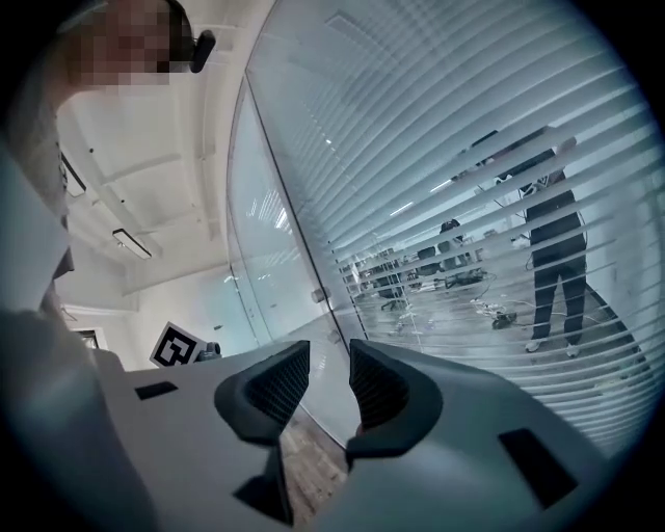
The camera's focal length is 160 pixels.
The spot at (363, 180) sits 0.24 m from the camera.
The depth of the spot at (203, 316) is 3.06 m.
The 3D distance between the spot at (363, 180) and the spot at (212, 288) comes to 4.46 m.
